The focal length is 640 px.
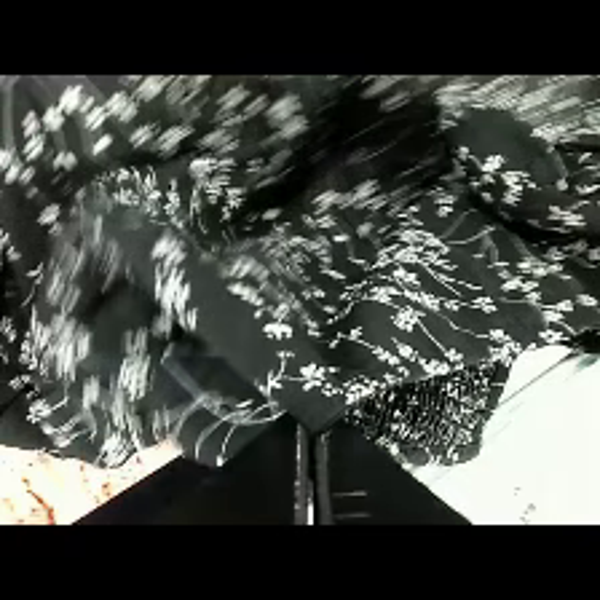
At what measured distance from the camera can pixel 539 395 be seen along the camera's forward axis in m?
0.48

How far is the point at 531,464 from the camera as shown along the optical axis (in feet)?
1.62

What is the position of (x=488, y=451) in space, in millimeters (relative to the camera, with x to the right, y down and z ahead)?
(154, 104, 480)

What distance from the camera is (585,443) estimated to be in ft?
1.68

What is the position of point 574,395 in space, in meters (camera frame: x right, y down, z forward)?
(0.227, 0.064, 0.497)

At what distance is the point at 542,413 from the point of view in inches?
19.29

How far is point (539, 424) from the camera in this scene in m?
0.49

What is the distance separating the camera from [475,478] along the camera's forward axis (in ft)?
1.57

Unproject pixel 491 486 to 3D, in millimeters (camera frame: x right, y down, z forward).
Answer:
(158, 131, 484)

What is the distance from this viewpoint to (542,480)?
501 millimetres

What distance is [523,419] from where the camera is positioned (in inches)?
19.11

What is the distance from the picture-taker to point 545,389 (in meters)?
0.48
